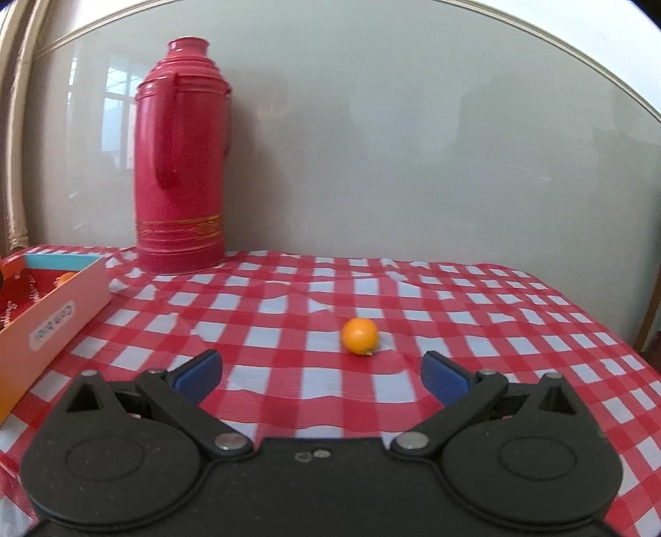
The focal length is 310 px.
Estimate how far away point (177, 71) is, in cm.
30.2
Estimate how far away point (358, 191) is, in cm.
50.3
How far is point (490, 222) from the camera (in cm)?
51.2
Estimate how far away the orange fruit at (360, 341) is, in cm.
25.3
